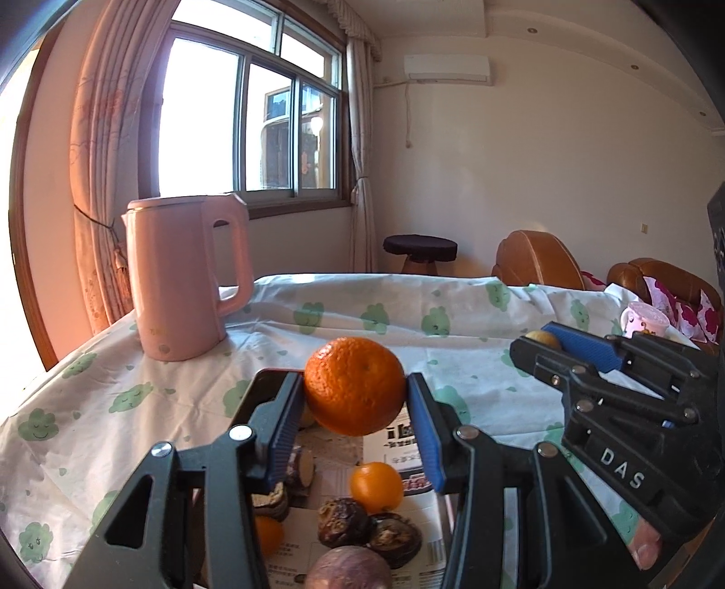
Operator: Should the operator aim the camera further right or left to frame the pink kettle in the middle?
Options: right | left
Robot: left
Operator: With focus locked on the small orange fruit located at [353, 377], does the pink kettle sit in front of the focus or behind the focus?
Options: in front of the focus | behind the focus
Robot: behind the focus
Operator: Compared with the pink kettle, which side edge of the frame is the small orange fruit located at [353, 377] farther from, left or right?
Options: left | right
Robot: left
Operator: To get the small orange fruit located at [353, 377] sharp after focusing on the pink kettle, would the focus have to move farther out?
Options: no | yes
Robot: no
